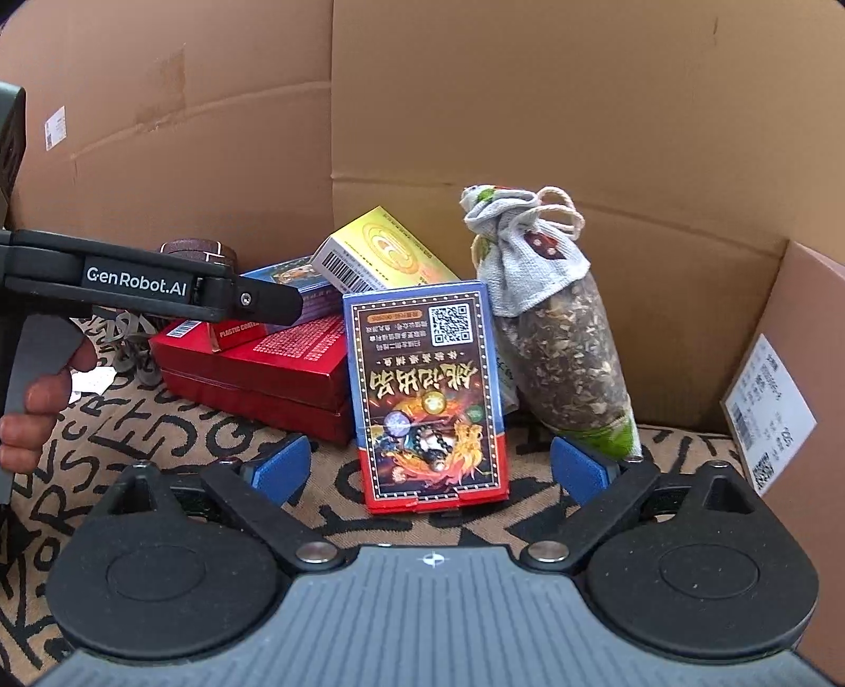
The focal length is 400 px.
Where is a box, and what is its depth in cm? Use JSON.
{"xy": [423, 378], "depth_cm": 15.7}
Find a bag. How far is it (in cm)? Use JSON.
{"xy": [553, 330], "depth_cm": 14.9}
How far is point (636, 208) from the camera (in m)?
0.18
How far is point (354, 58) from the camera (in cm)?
17.9
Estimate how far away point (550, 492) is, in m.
0.17
